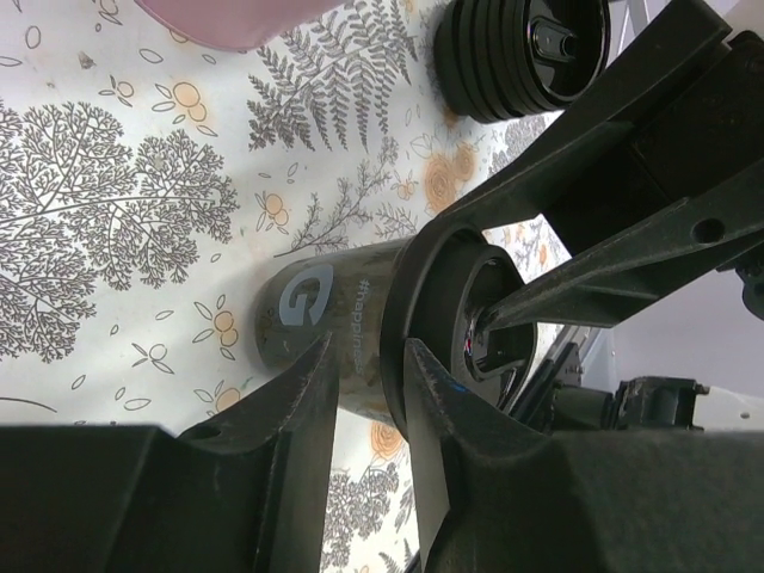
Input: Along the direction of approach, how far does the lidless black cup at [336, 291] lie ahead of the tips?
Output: 34 mm
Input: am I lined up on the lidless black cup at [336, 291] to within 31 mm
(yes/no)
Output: yes
